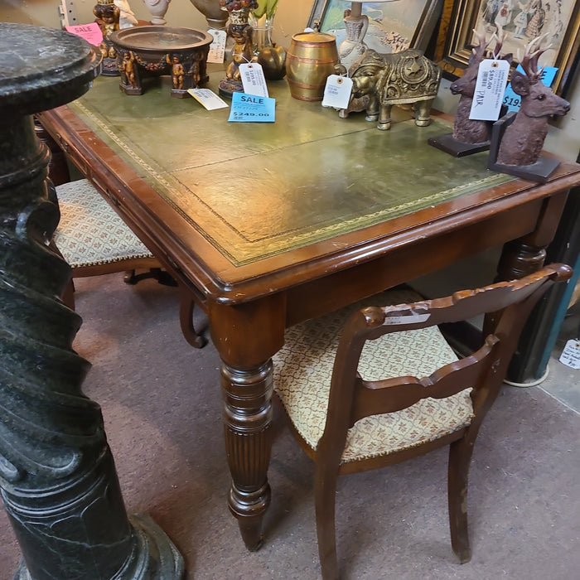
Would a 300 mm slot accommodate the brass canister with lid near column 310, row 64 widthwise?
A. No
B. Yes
B.
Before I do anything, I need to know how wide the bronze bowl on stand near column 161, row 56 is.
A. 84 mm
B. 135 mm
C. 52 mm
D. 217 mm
D.
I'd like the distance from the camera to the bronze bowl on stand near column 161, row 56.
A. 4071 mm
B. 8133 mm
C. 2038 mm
C.
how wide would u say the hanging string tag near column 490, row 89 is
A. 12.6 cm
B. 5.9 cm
B.
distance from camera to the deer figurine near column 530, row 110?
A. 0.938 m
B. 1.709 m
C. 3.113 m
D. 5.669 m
B.
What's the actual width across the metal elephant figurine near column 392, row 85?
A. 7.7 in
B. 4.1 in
A.
